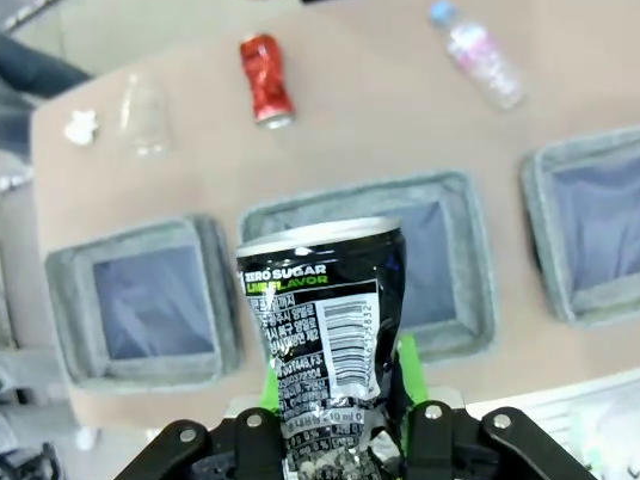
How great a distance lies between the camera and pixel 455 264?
21.19 inches

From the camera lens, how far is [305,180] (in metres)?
0.584

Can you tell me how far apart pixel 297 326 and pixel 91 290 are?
65.4cm

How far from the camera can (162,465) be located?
8.8cm

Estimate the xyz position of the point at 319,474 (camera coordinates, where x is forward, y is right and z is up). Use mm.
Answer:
(108, -1, -64)

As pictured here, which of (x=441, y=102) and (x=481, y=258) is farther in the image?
(x=441, y=102)

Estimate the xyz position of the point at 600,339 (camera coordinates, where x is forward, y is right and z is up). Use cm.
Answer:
(50.5, 38.8, -13.6)

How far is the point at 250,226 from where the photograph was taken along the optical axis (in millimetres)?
533

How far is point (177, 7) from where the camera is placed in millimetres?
1607

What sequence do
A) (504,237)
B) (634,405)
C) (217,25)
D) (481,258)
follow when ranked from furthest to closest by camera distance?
(217,25) > (634,405) > (504,237) > (481,258)

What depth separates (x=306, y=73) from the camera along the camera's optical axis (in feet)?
1.913

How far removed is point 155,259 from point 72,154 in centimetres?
26.0

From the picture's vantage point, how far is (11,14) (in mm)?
1815

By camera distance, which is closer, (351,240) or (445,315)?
(351,240)

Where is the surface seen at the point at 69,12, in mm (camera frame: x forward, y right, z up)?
(1751, -1284, 1171)

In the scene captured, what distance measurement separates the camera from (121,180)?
2.109 feet

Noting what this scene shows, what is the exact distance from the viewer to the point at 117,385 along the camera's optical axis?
577 millimetres

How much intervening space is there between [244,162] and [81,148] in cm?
31.2

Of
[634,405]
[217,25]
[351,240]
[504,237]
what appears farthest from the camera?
[217,25]

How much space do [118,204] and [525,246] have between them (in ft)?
1.986

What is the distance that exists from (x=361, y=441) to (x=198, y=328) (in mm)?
540

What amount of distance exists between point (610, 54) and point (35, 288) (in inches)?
88.20

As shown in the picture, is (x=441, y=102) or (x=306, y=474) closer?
(x=306, y=474)
